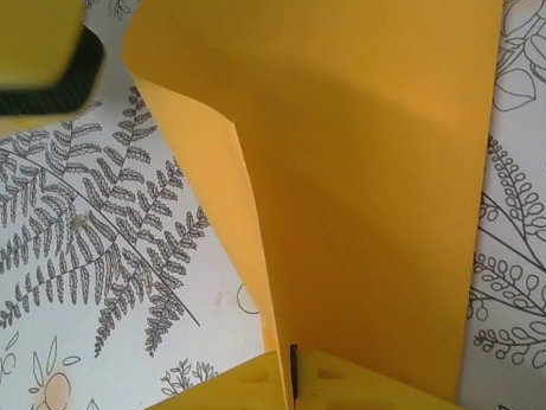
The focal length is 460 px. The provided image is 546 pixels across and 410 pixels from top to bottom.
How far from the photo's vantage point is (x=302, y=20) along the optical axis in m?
0.12

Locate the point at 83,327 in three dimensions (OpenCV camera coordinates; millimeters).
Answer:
(-54, 35, 133)

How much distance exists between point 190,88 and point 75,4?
6.1cm

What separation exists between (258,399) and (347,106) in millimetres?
68

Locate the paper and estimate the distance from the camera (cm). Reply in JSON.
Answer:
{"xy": [366, 148], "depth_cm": 10.4}

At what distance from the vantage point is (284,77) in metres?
0.12

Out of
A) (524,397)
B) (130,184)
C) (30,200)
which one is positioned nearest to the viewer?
(524,397)

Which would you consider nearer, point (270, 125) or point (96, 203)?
point (270, 125)

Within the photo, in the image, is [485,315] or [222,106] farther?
[222,106]

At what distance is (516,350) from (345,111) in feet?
0.20

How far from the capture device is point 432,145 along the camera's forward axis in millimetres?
97

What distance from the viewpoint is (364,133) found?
0.10m

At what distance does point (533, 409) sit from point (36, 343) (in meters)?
0.13

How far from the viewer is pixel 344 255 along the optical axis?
0.10 metres

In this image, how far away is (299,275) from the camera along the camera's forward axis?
104 millimetres

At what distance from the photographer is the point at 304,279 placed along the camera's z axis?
0.338 ft

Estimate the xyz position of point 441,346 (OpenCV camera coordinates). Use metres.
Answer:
(0.032, 0.027, 0.087)

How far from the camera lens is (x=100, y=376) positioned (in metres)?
0.13
